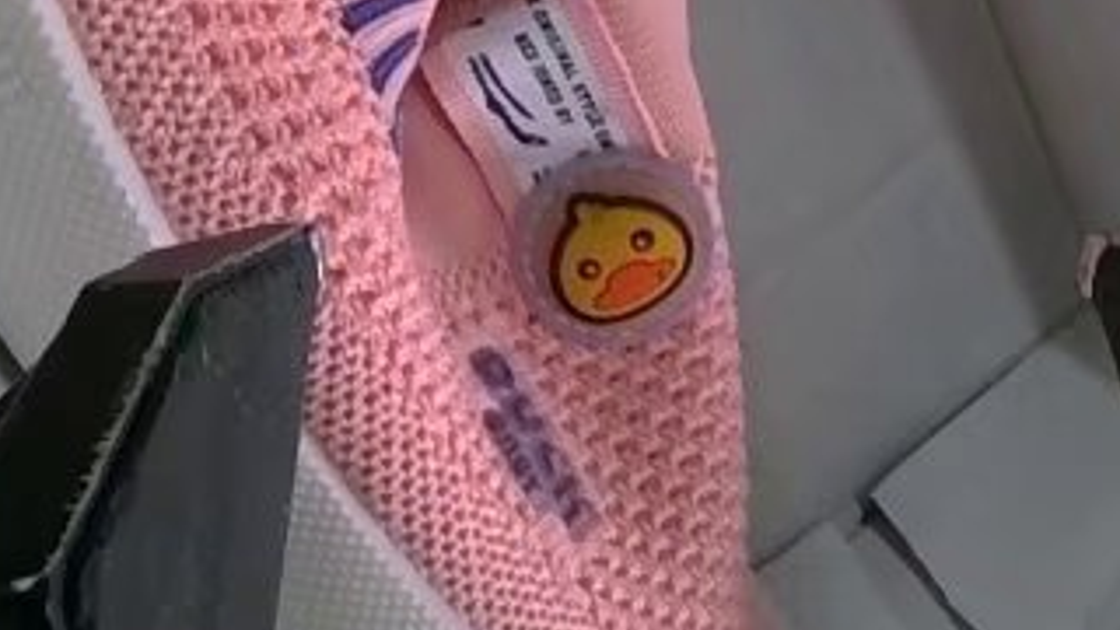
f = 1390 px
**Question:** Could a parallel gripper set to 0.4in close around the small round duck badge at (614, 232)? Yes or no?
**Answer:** no

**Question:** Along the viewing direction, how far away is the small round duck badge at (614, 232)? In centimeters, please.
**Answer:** 15.1cm

